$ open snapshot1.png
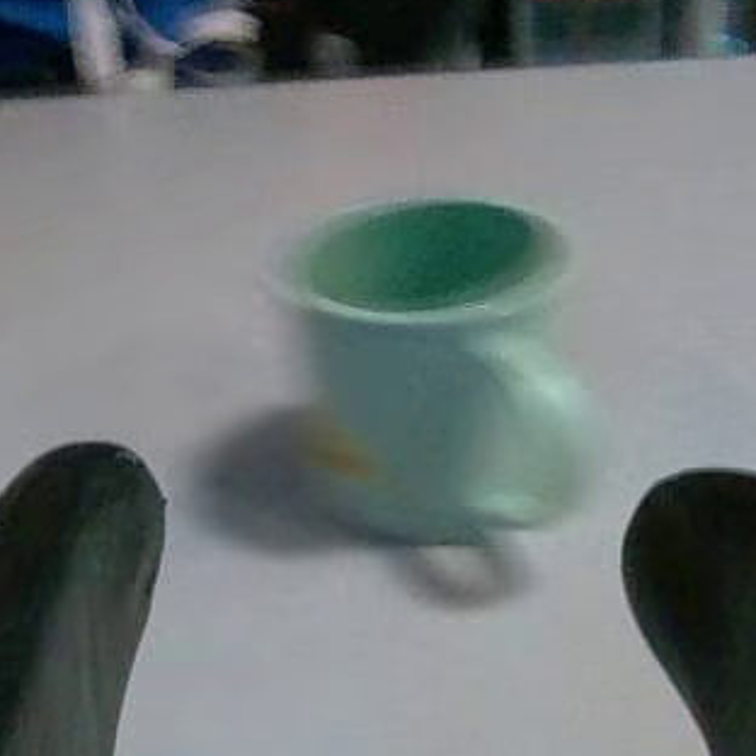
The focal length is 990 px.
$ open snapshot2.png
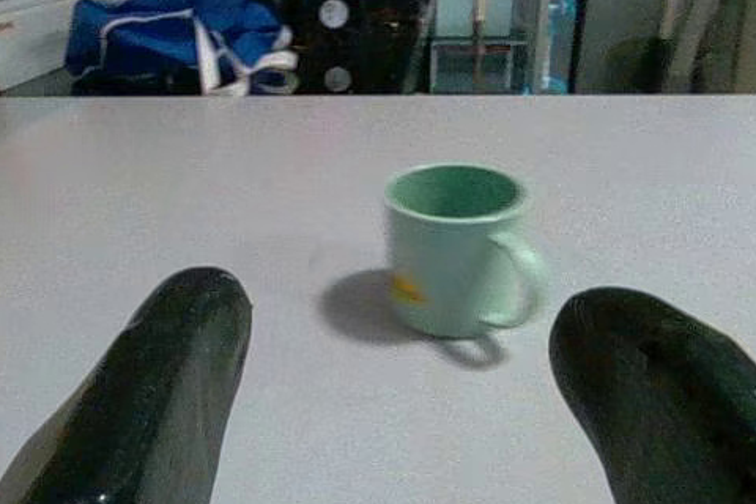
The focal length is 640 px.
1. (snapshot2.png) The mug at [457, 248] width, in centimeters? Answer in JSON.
{"value_cm": 7.9}
